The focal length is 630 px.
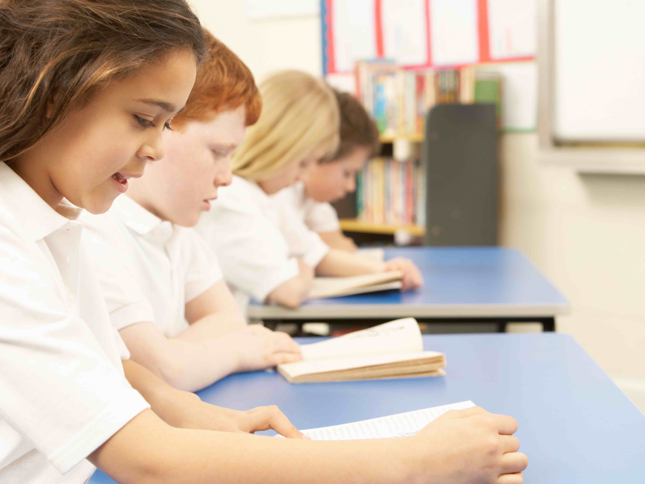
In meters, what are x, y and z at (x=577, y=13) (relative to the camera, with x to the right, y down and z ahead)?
(0.99, -0.88, 2.42)

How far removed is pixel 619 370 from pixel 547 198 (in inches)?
31.1

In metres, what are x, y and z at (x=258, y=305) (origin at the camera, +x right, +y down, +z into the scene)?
(-0.16, 0.16, 1.62)

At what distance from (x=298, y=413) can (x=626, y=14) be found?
2117 millimetres

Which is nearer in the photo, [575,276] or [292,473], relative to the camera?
[292,473]

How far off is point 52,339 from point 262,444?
0.69 feet

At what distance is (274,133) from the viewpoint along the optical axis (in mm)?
1773

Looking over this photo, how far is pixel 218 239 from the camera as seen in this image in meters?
1.69

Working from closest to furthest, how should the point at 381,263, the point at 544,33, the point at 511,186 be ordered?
1. the point at 381,263
2. the point at 544,33
3. the point at 511,186

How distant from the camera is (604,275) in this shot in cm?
265

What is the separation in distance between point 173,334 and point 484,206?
1946 millimetres

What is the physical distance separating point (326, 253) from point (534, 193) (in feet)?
4.21

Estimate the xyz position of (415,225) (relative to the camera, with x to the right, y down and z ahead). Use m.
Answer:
(0.46, -0.08, 3.10)

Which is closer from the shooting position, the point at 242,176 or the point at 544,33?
the point at 242,176

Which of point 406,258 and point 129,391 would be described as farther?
point 406,258

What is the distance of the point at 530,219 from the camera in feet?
9.46

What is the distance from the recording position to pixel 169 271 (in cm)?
118

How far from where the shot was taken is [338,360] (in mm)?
1062

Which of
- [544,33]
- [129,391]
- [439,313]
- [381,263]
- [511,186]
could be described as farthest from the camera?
[511,186]

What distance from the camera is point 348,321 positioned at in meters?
1.66

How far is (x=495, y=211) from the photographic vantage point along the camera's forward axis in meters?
2.83

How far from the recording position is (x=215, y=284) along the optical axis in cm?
130

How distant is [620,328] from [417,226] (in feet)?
3.29
